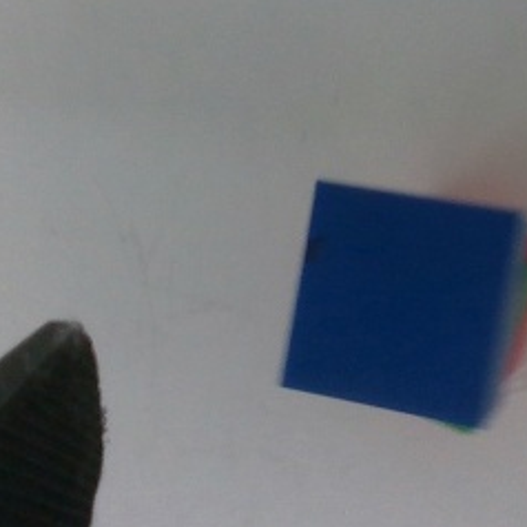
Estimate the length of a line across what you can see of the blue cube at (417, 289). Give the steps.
Physical span ≈ 5.0 cm
Edge pixels: (396, 410), (434, 198)
Span in the image = √((434 − 396)² + (410 − 198)²) = 215 px
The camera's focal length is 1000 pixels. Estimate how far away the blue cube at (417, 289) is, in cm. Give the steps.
Distance = focal length × physical span / span in the image = 1000 × 5.0 / 215 = 23.3 cm
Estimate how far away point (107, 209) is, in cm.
41.0
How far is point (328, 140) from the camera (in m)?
0.39
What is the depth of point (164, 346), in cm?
39.6
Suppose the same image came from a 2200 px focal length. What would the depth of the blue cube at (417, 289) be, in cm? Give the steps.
Distance = focal length × physical span / span in the image = 2200 × 5.0 / 215 = 51.2 cm
